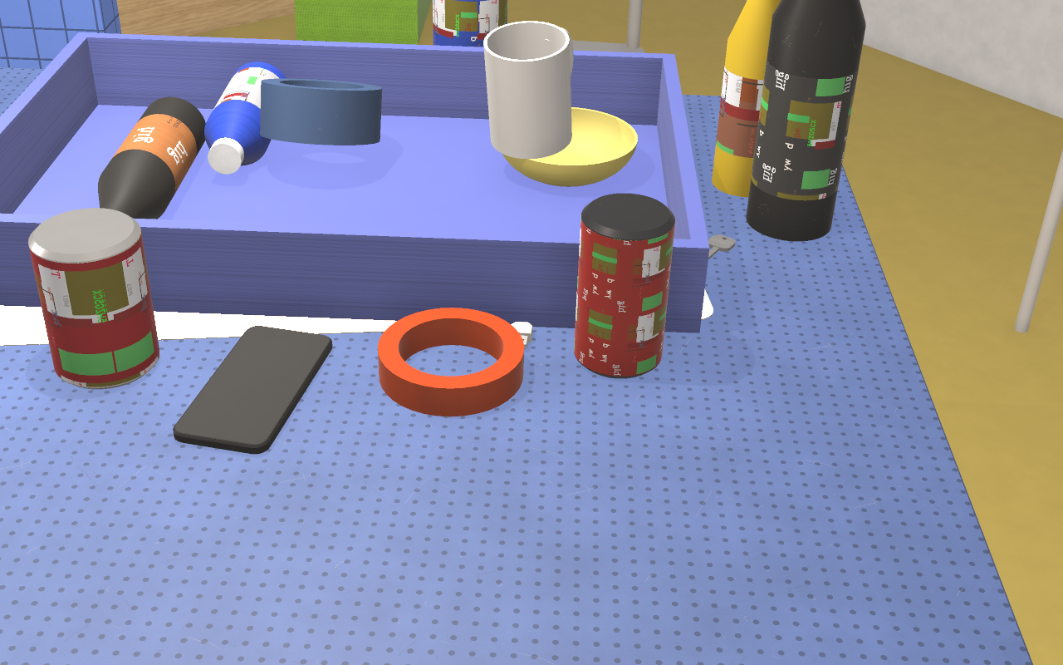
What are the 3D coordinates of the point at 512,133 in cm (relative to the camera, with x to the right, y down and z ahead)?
(-1.7, -17.6, 115.1)

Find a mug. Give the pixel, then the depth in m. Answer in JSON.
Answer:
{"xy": [529, 88], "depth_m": 1.119}

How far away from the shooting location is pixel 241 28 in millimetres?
4143

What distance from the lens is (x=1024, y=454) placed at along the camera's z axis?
238.6cm

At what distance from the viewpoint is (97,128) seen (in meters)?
1.286

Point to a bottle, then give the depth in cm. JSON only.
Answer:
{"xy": [239, 120], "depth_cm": 118.6}

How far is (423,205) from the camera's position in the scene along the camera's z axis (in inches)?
45.91

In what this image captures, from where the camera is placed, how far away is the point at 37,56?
7.883 feet

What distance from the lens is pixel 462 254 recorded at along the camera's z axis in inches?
38.35

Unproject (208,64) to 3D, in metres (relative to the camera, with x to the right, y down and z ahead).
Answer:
(-0.325, -0.270, 1.308)

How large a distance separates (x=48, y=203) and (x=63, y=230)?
0.946 ft

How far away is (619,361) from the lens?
938 mm

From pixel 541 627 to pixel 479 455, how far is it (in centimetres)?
16.2

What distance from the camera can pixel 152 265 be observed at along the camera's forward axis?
0.987 meters

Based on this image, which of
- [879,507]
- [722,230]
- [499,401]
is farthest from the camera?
[722,230]

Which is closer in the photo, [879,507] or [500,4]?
[879,507]

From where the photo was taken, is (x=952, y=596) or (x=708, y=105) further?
(x=708, y=105)

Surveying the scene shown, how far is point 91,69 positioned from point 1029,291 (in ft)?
6.641

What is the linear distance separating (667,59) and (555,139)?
0.647 ft
